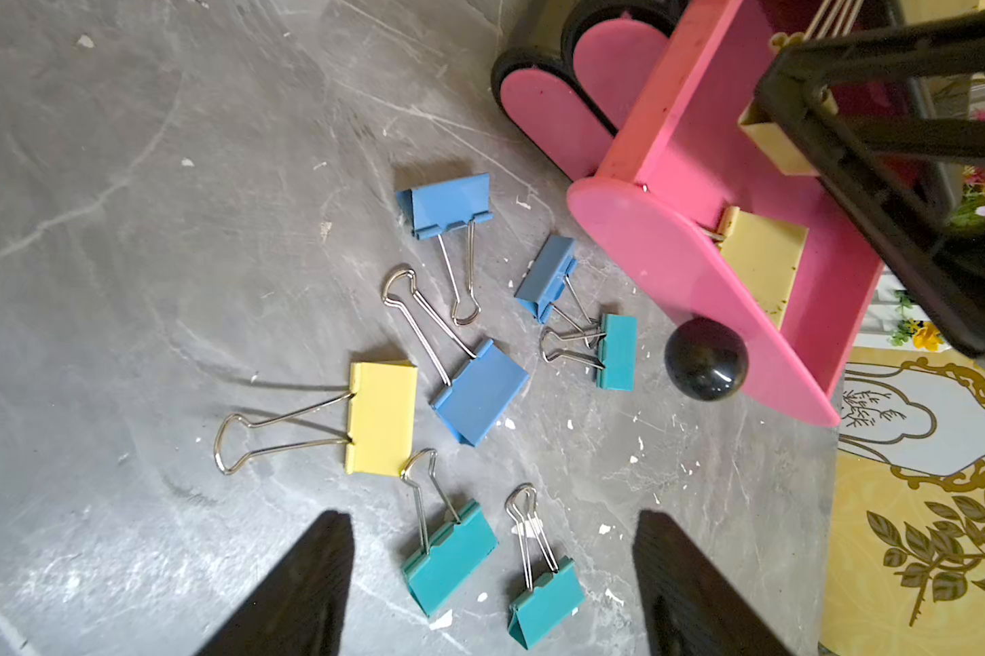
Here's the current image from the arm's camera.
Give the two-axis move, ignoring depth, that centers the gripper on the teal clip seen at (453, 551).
Approximately 1.7 cm left and 14.4 cm down.
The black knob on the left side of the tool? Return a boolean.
False
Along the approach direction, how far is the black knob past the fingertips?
7.9 cm ahead.
